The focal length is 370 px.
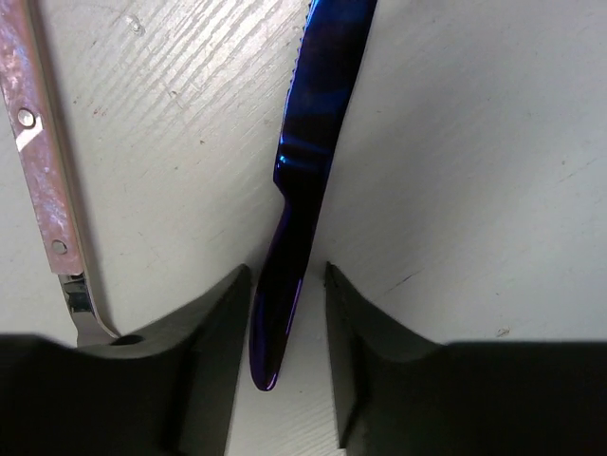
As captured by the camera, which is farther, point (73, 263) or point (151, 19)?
point (73, 263)

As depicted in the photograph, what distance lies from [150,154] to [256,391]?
0.119m

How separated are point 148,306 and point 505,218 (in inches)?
5.78

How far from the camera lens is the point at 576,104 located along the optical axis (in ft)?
0.385

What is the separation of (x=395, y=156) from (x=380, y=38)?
37 millimetres

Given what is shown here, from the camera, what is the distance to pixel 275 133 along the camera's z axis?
0.408 ft

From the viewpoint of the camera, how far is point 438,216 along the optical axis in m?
0.136

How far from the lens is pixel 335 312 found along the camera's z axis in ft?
0.366

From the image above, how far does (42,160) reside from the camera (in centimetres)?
12.4

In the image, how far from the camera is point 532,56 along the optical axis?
0.366ft

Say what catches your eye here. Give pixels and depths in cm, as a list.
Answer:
- dark blue knife (318,114): 11.9 cm

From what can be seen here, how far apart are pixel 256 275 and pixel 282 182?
0.136ft

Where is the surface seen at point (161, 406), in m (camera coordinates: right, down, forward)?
(-0.023, 0.027, 0.059)

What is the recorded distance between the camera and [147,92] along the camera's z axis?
0.120 metres

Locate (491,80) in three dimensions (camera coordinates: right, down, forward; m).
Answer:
(0.059, -0.048, 0.115)

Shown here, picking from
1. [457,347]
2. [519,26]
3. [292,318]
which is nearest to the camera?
[457,347]

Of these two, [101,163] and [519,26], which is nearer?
[519,26]

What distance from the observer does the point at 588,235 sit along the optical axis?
0.137 m
